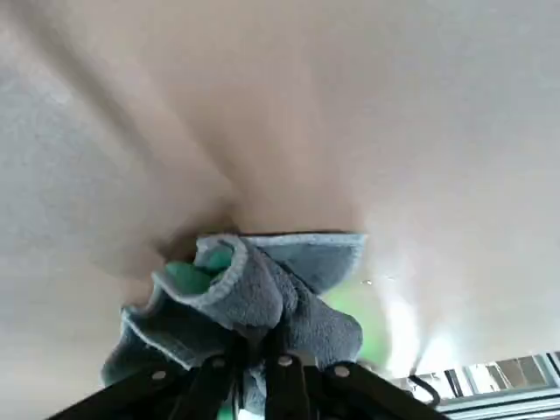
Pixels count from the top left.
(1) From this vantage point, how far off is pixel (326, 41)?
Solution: Roughly 87mm from the viewpoint.
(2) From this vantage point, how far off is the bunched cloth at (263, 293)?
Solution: Roughly 123mm from the viewpoint.
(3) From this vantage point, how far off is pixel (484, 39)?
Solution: Roughly 92mm from the viewpoint.
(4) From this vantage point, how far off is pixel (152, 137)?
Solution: Roughly 104mm from the viewpoint.
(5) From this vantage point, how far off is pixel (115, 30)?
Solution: Roughly 78mm from the viewpoint.
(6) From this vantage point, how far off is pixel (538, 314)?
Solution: Roughly 325mm from the viewpoint.
